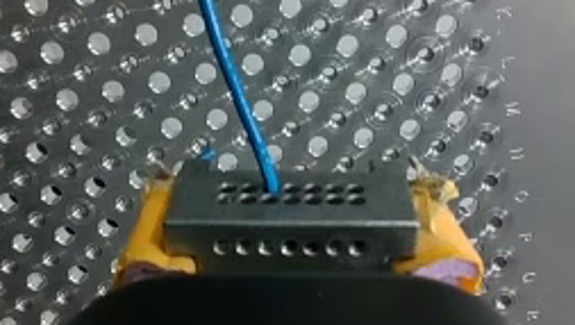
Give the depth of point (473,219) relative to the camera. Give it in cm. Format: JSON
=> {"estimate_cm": 30.1}
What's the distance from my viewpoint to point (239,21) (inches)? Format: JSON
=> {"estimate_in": 10.8}
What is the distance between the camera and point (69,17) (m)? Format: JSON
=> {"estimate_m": 0.276}
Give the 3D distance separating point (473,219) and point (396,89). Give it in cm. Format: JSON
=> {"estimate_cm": 6.9}
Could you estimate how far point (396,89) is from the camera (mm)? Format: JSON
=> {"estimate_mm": 282}
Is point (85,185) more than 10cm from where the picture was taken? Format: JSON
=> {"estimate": true}
